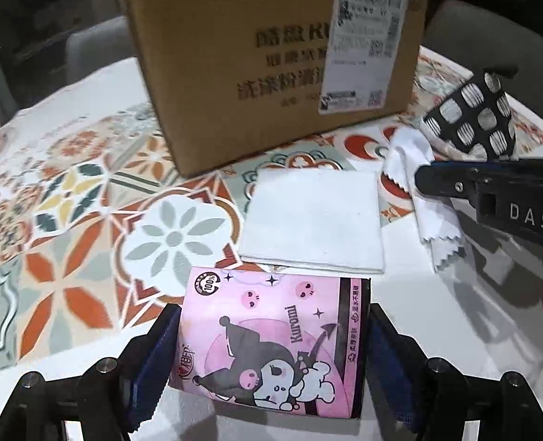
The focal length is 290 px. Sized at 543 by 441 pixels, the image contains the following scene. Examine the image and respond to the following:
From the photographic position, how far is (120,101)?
33.5cm

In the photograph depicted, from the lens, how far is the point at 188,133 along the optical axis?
179 millimetres

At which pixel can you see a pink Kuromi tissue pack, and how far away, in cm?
(270,335), 9.6 cm

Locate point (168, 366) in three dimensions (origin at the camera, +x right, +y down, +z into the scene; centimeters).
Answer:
(-3.7, 5.2, 9.0)

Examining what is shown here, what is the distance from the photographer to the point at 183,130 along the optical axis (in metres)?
0.176

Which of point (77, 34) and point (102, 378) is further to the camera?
point (77, 34)

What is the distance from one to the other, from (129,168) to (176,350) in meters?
0.180

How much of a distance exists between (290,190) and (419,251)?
3.53 inches

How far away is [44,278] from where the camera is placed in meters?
0.157

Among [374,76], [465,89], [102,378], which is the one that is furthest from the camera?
[374,76]

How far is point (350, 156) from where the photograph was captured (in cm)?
21.4

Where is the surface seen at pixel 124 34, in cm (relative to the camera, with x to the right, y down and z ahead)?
(-32.2, -41.5, 48.4)

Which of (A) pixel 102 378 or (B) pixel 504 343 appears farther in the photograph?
(B) pixel 504 343

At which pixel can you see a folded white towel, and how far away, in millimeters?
[313,217], 172 millimeters

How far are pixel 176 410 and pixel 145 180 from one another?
0.552 feet

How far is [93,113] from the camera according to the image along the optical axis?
32.4cm

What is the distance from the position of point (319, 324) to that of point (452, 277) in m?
0.099

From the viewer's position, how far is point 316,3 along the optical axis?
14.5 cm

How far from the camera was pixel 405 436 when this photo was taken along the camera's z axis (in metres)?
0.093
